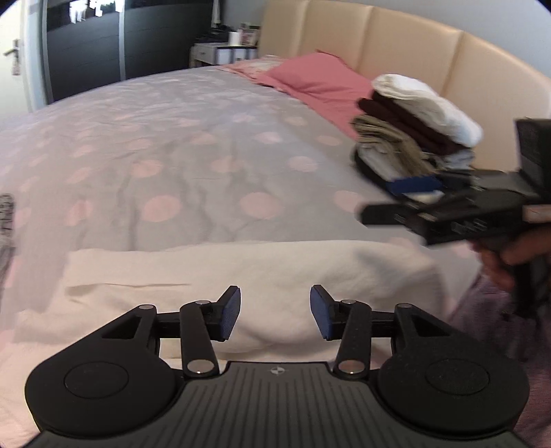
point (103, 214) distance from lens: 379 millimetres
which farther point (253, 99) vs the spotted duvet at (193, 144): Point (253, 99)
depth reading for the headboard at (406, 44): 810 millimetres
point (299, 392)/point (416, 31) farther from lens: Point (416, 31)
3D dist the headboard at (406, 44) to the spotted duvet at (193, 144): 1015 millimetres
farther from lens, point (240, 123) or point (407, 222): Point (240, 123)
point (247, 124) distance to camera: 710 millimetres
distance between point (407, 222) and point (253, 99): 910 millimetres
